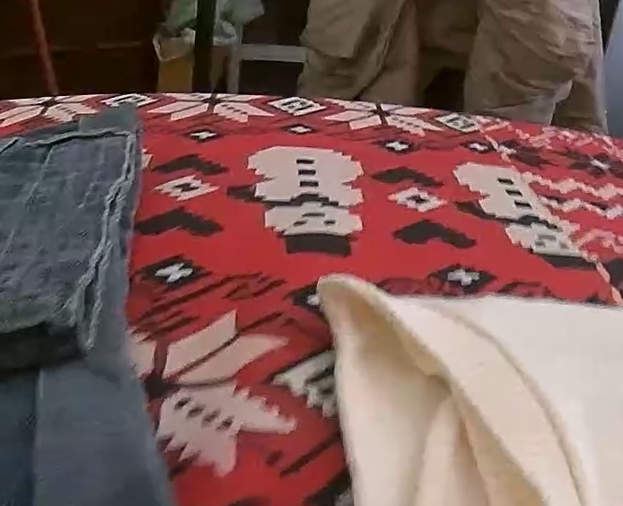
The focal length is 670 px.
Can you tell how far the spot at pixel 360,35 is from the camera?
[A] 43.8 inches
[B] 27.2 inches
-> A
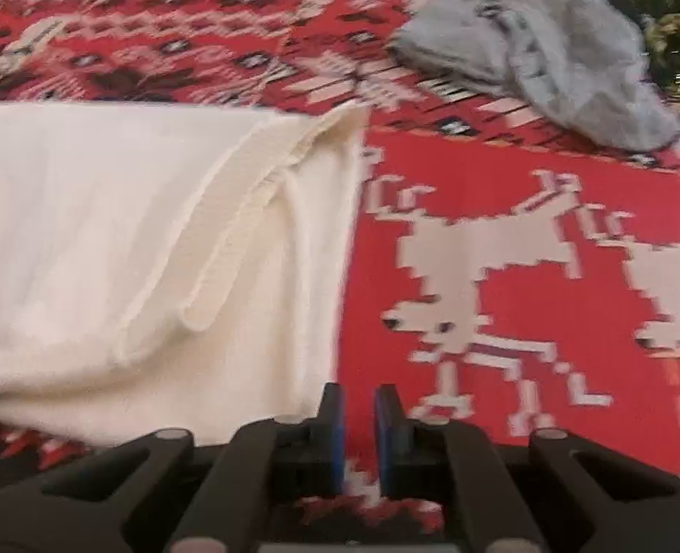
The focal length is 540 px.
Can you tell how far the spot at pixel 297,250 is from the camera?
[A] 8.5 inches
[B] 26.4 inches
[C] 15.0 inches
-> A
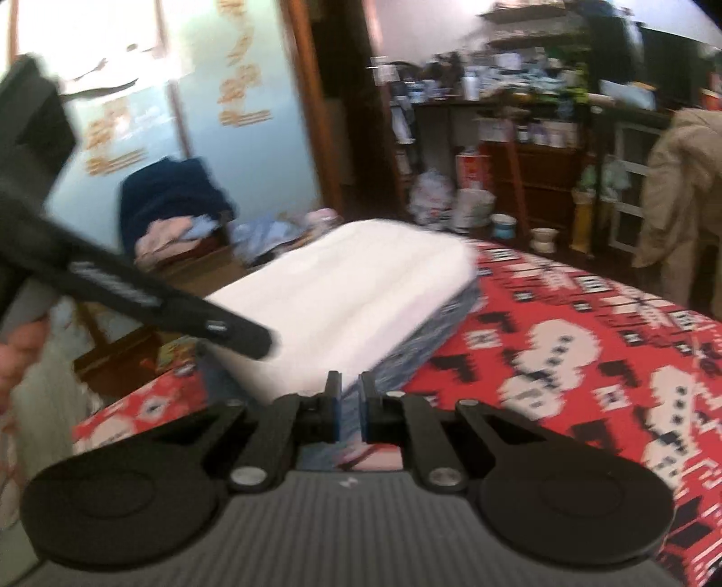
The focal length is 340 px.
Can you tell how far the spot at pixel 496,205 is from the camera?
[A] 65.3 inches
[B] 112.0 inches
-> A
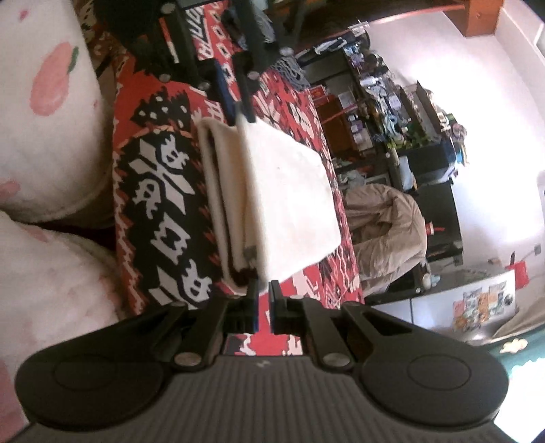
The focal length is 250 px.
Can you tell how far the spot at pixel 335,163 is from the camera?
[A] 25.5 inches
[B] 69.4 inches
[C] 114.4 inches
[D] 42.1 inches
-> B
